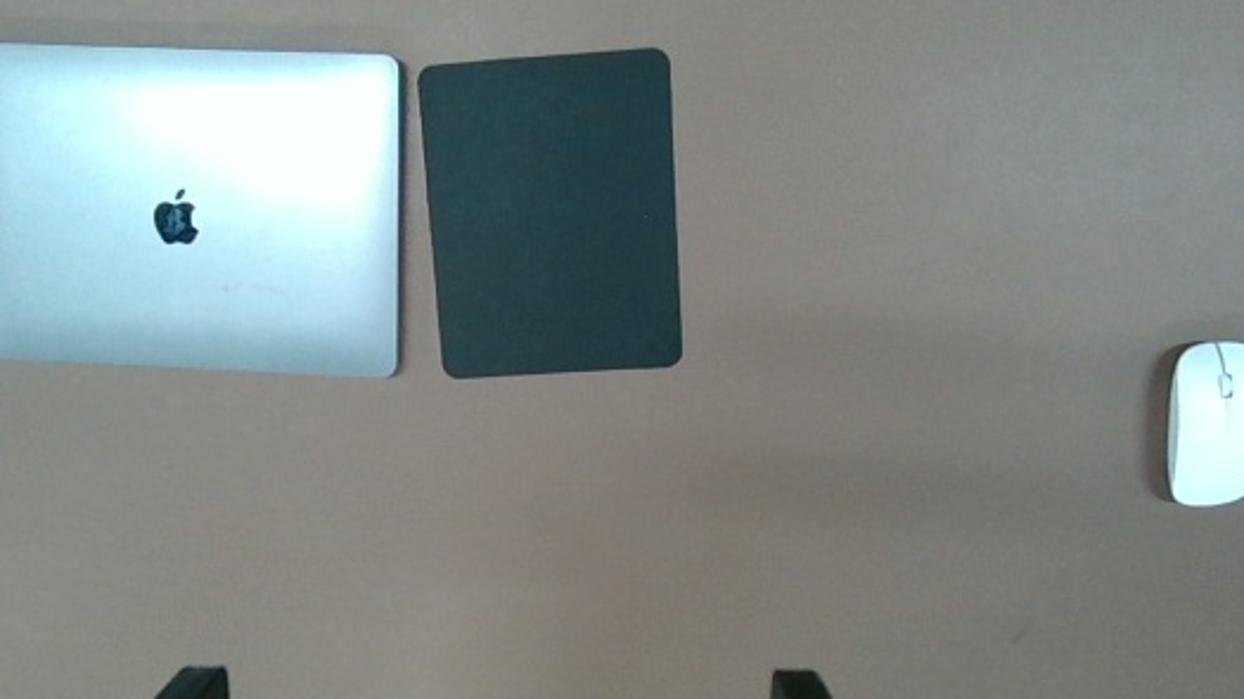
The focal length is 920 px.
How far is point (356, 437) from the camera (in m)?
0.649
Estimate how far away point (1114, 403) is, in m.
0.622
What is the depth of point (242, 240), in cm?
61.9
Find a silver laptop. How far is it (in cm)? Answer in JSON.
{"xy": [183, 207], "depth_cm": 61.8}
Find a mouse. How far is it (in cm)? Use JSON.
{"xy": [1221, 389], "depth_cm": 59.3}
